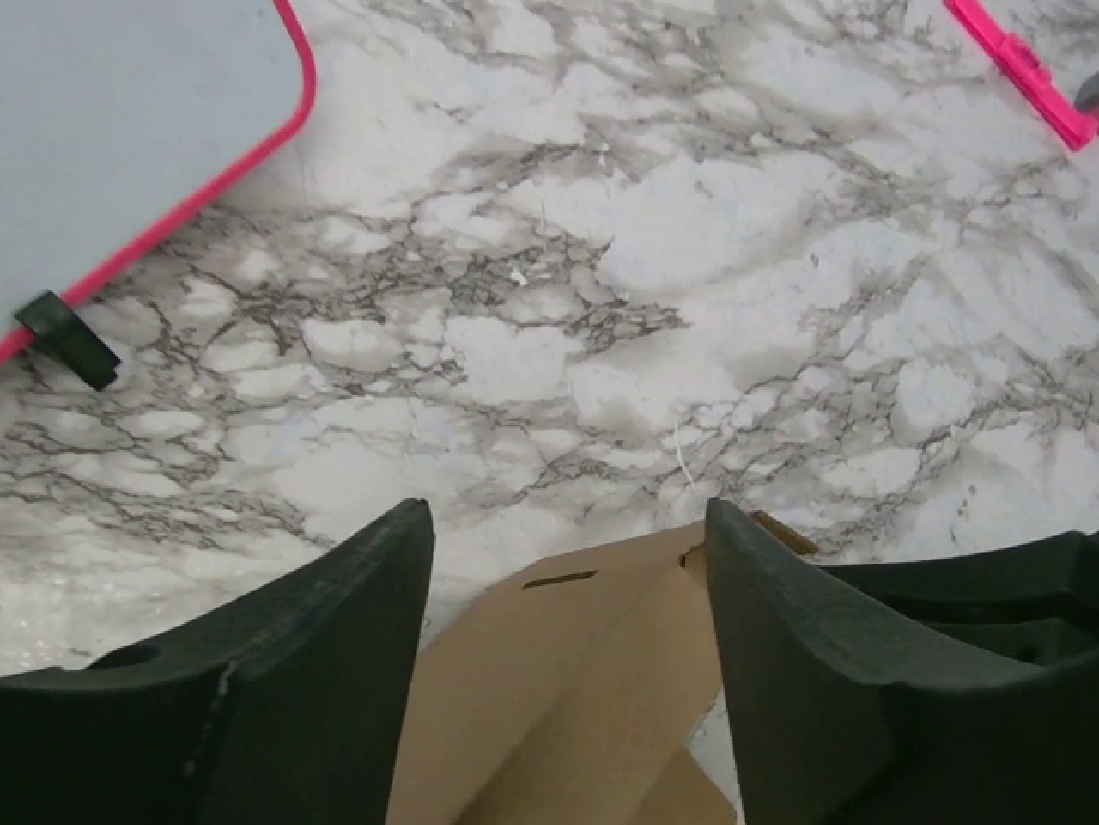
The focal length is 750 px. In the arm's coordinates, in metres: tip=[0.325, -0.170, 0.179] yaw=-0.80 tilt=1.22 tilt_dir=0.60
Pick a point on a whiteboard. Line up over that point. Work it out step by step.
Whiteboard: at (72, 116)
Where the gripper would land: (405, 587)
Offset right in the image ≈ -0.124 m
Offset up in the image ≈ 0.133 m
Image right, in the arm's axes = (cos(yaw), sin(yaw)) = (cos(-0.80), sin(-0.80)) = (0.697, -0.717)
Image up, in the arm's axes = (-sin(yaw), cos(yaw)) = (0.717, 0.697)
Move = offset right · image right + offset up · image up = -0.124 · (0.697, -0.717) + 0.133 · (0.717, 0.697) = (0.009, 0.182) m
Target = tip + move = (0.325, -0.170) + (0.009, 0.182) = (0.334, 0.012) m
Distance to move = √(0.009² + 0.182²) = 0.182 m
Already lined up (within 0.02 m)? 0.182 ≥ 0.02, so no
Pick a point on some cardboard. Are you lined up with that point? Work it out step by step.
Cardboard: at (567, 678)
Where the gripper would land: (405, 587)
Offset right in the image ≈ 0.014 m
Offset up in the image ≈ -0.032 m
Image right, in the arm's axes = (cos(yaw), sin(yaw)) = (cos(-0.80), sin(-0.80)) = (0.697, -0.717)
Image up, in the arm's axes = (-sin(yaw), cos(yaw)) = (0.717, 0.697)
Move = offset right · image right + offset up · image up = 0.014 · (0.697, -0.717) + (-0.032) · (0.717, 0.697) = (-0.013, -0.032) m
Target = tip + move = (0.325, -0.170) + (-0.013, -0.032) = (0.312, -0.202) m
Distance to move = √((-0.013)² + (-0.032)²) = 0.035 m
Lined up (within 0.02 m)? 0.035 ≥ 0.02, so no
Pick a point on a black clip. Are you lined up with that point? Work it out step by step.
Black clip: at (67, 342)
Where the gripper would land: (405, 587)
Offset right in the image ≈ -0.120 m
Offset up in the image ≈ 0.070 m
Image right, in the arm's axes = (cos(yaw), sin(yaw)) = (cos(-0.80), sin(-0.80)) = (0.697, -0.717)
Image up, in the arm's axes = (-sin(yaw), cos(yaw)) = (0.717, 0.697)
Move = offset right · image right + offset up · image up = -0.120 · (0.697, -0.717) + 0.070 · (0.717, 0.697) = (-0.033, 0.135) m
Target = tip + move = (0.325, -0.170) + (-0.033, 0.135) = (0.292, -0.035) m
Distance to move = √((-0.033)² + 0.135²) = 0.139 m
Lined up (within 0.02 m)? 0.139 ≥ 0.02, so no
